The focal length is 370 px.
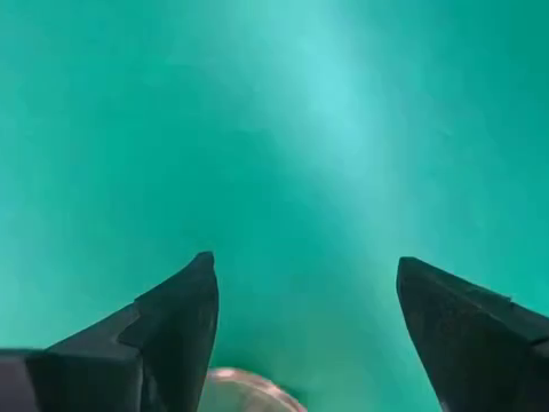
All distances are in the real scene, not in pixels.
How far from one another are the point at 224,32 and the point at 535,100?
0.15 metres

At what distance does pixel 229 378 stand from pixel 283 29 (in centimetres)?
17.7

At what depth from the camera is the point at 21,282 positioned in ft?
0.60

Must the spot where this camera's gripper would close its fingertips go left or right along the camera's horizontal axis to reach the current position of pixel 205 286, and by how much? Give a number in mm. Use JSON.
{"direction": "left", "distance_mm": 28}

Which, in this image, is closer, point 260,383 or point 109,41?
point 109,41

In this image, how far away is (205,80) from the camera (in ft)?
0.57

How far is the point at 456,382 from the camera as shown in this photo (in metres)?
0.08

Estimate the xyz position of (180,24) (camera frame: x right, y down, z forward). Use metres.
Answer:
(-0.044, -0.085, 0.172)

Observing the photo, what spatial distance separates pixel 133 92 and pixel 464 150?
164mm

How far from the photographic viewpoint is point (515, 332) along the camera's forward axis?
61 mm

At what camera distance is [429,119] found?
0.18 m

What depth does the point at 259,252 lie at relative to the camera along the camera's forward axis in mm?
186

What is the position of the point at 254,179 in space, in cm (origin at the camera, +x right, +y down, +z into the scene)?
(-1.0, -1.3, 18.1)

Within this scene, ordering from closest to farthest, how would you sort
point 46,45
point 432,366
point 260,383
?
point 432,366, point 46,45, point 260,383

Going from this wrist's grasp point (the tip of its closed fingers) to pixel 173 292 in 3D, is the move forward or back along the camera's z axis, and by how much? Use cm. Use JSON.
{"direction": "back", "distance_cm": 2.8}

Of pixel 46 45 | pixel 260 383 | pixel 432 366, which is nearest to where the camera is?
pixel 432 366

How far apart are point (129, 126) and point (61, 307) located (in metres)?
0.10

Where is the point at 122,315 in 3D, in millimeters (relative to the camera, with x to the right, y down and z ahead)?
(-29, 21, 69)

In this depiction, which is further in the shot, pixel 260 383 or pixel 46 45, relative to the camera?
pixel 260 383

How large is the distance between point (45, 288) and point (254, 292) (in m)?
0.11

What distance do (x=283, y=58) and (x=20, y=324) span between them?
0.19 meters

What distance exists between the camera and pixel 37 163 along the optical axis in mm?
178

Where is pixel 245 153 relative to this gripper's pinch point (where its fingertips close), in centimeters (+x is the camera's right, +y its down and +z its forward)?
(-2.5, -4.4, 7.1)

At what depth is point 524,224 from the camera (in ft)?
0.62

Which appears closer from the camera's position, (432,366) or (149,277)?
(432,366)

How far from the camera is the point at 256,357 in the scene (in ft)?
0.63

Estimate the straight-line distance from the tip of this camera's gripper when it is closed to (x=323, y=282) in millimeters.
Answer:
83
